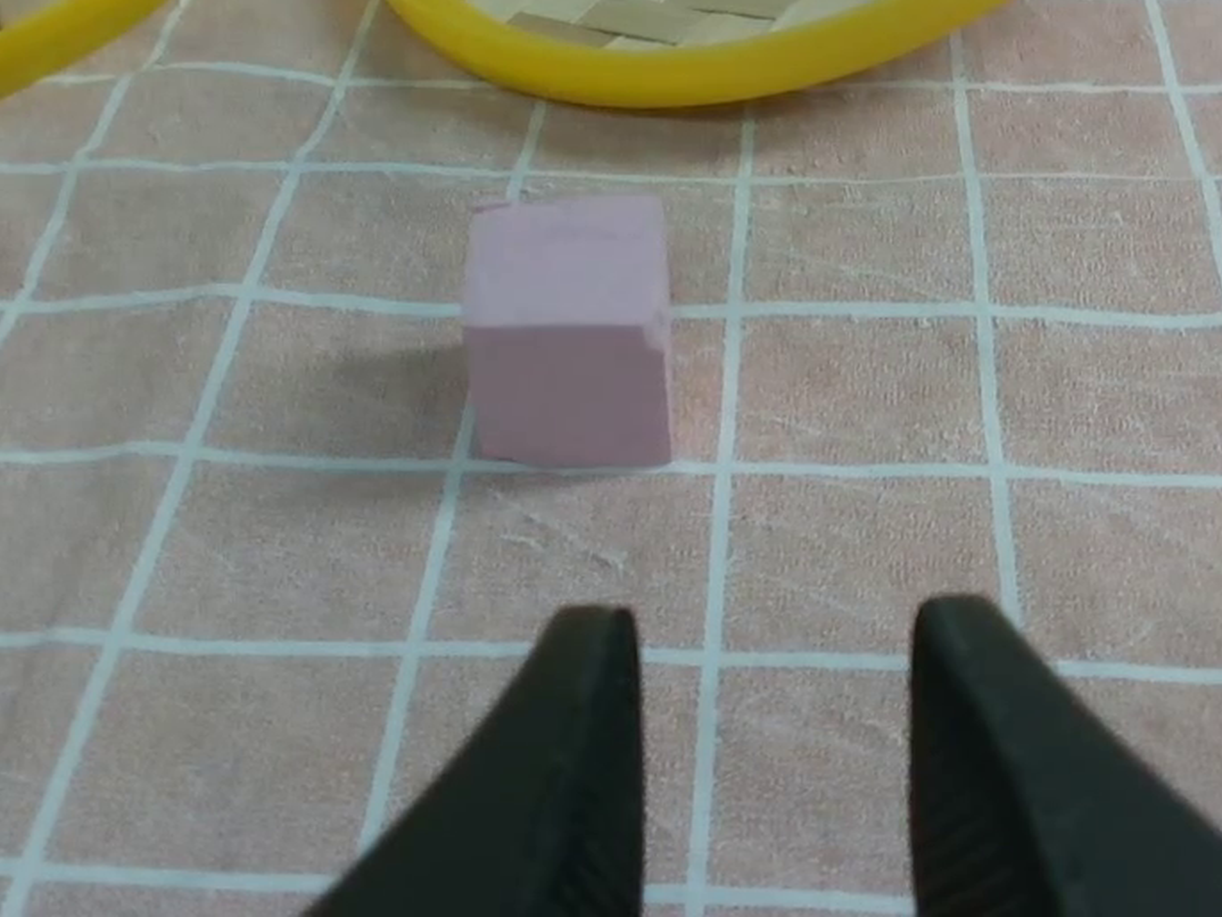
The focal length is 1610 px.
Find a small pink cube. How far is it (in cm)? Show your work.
Position in the image: (571, 254)
Edge pixels: (564, 200), (568, 466)
Size in pixels = sqrt((568 - 564)^2 + (466 - 200)^2) = 266 px
True size: about 4.7 cm
Distance from the camera = focal length * true size / size in pixels = 1610 * 4.7 / 266 = 28.4 cm
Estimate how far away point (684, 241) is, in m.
0.334
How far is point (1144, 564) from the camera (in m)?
0.268
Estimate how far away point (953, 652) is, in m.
0.103
